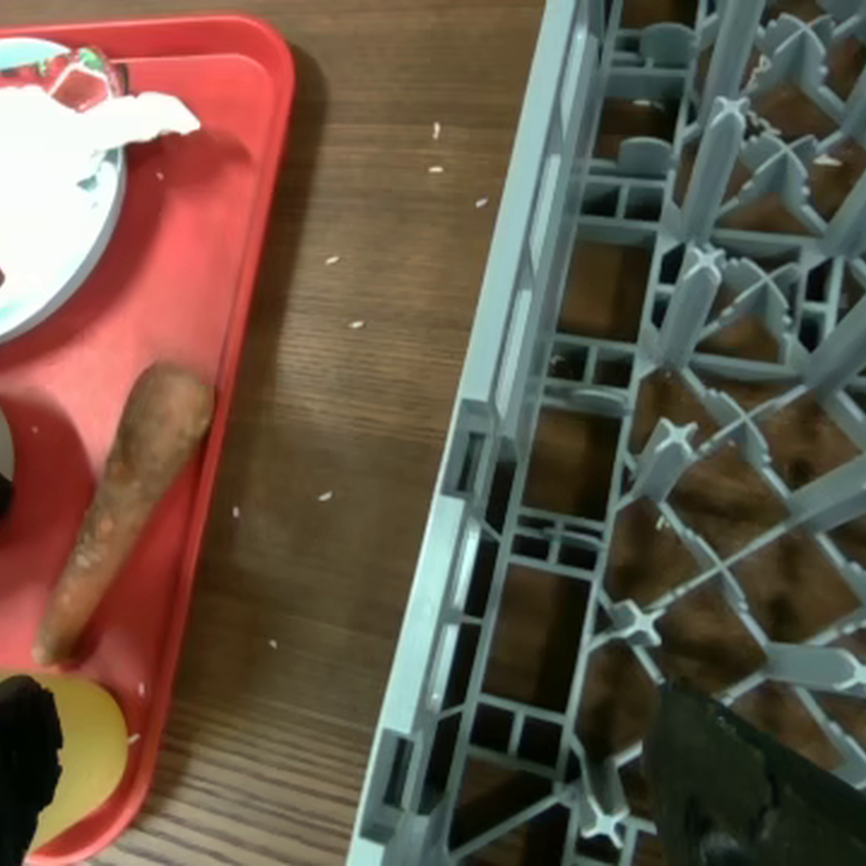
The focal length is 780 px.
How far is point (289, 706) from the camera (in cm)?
32.1
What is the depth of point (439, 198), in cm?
35.9
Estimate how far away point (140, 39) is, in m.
0.419
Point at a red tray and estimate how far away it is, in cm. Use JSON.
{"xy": [164, 299], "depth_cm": 38.5}
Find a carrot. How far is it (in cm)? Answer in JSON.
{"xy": [169, 407], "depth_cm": 33.0}
